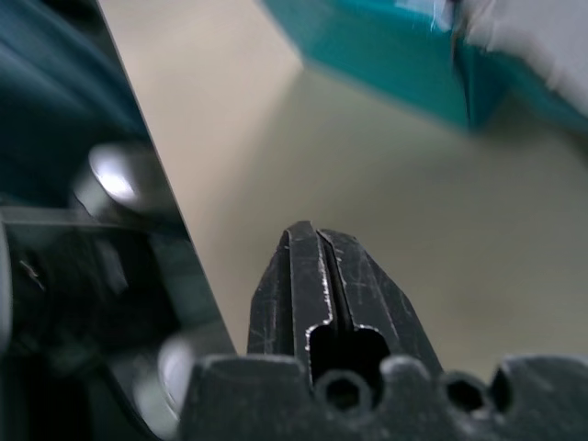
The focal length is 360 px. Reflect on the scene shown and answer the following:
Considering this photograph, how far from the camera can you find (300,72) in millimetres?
218

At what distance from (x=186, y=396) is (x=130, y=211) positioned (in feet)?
1.310

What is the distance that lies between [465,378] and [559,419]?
0.012m

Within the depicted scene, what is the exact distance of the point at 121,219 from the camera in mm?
406

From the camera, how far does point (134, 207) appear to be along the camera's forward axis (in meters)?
0.412

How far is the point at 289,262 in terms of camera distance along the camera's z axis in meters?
0.073

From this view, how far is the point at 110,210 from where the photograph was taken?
404mm

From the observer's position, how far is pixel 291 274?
70 millimetres

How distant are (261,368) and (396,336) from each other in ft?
0.077

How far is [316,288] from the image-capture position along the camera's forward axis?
0.218 feet

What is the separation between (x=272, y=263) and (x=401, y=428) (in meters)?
0.038

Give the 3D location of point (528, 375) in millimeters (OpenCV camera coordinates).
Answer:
(35, 23, 53)

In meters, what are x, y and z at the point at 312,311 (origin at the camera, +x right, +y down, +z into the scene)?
(0.004, 0.016, 0.062)

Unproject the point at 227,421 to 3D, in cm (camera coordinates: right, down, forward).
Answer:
(-0.8, 2.6, 4.7)

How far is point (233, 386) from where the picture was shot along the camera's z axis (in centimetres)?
5.0

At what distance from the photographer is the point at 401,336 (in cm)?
6.1
